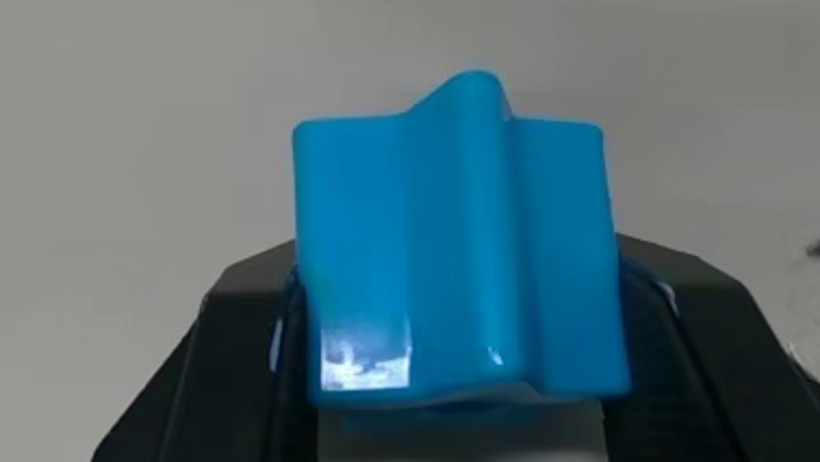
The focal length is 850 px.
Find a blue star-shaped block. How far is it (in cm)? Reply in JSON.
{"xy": [458, 241], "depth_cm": 7.5}
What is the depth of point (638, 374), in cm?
7.7
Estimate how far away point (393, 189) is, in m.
0.082
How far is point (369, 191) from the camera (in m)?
0.083
